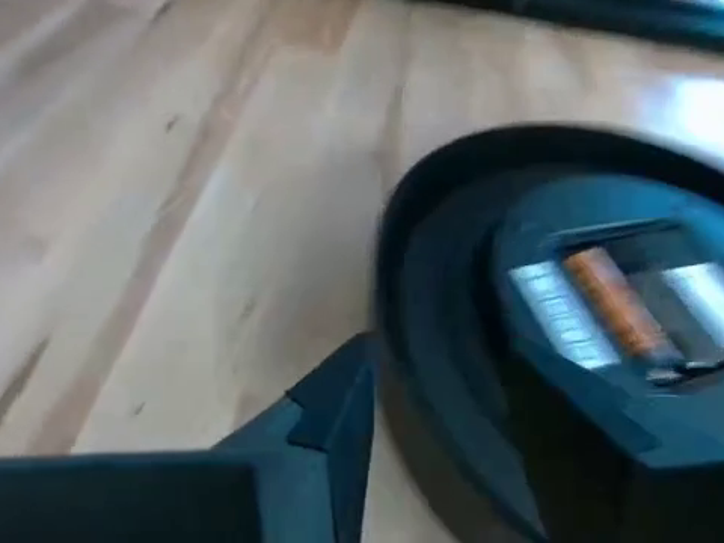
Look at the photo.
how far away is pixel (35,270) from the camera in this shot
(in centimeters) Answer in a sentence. The estimated depth of pixel (35,270) from the camera is 19.1 cm.
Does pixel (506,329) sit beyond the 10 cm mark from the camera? yes
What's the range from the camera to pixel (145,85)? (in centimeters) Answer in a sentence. Pixel (145,85) lies at roughly 28.0 cm from the camera.
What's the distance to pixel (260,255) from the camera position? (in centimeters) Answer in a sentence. The distance between the lens and pixel (260,255) is 20.6 cm.
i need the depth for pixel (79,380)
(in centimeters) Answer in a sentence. From the viewpoint of this photo, pixel (79,380) is 16.4 cm away.
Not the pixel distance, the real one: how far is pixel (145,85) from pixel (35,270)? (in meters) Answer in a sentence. The segment joining pixel (145,85) and pixel (35,270) has a length of 0.136 m.
